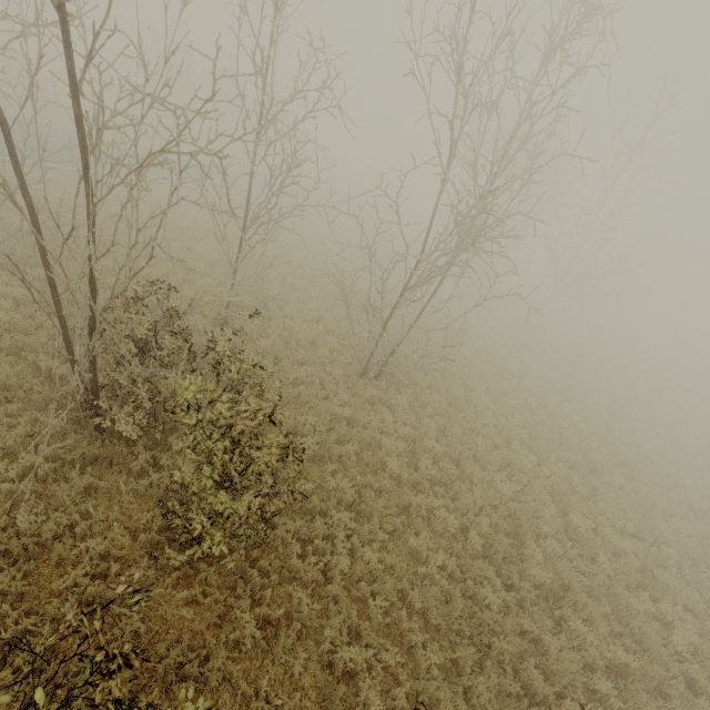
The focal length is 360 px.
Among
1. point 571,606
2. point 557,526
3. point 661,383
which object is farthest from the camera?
point 661,383

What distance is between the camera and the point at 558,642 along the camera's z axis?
6.98 metres

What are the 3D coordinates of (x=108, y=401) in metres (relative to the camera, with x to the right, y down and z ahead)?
(-4.92, 0.92, 7.07)

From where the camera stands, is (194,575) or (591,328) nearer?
(194,575)

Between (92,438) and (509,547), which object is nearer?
(92,438)

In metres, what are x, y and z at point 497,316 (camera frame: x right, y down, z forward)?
(9.30, -2.50, 23.17)

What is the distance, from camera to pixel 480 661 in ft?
22.0

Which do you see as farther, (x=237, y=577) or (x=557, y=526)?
(x=557, y=526)

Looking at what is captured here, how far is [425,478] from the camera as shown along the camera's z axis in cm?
995

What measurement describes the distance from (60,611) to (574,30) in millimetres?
16983

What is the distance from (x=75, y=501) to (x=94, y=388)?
1.94 metres

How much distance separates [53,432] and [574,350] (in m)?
25.9

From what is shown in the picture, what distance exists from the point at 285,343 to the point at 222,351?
25.2ft

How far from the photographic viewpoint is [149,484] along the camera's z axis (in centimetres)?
702

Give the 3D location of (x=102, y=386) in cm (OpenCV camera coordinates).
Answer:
(-478, 60, 673)

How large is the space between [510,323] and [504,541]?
651 inches

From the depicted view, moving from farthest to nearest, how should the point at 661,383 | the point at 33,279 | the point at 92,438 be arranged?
the point at 661,383 → the point at 33,279 → the point at 92,438

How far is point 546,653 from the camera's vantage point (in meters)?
7.19

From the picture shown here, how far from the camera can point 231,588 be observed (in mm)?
6152

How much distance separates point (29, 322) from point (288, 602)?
28.6 feet

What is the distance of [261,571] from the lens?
6535 millimetres

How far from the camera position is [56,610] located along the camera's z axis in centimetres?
487
